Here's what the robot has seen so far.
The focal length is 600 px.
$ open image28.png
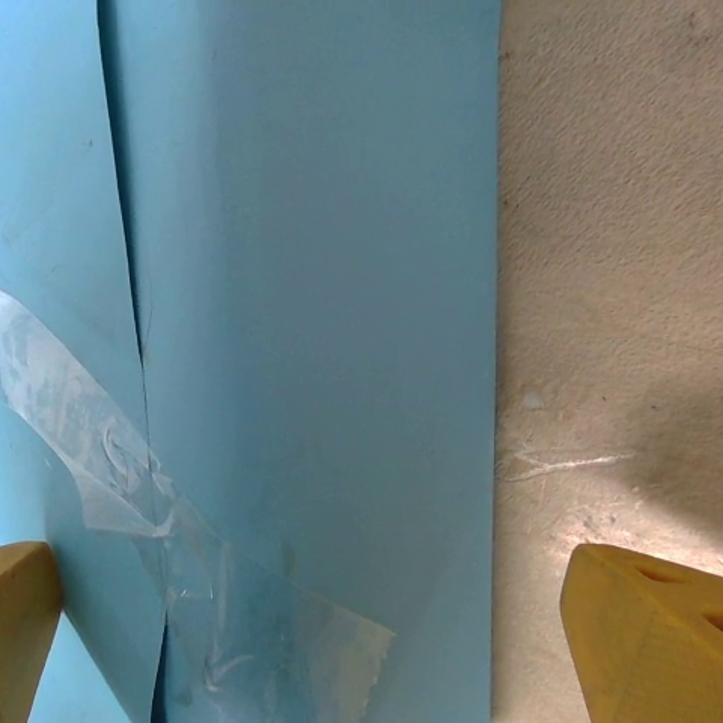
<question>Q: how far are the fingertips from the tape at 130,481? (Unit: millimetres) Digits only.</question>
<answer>32</answer>
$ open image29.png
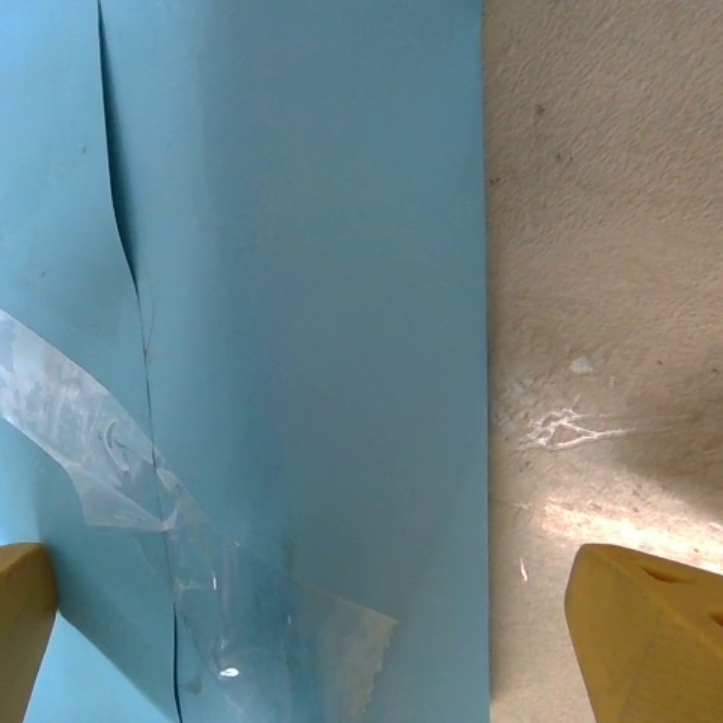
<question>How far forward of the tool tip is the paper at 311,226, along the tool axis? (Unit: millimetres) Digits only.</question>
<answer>40</answer>
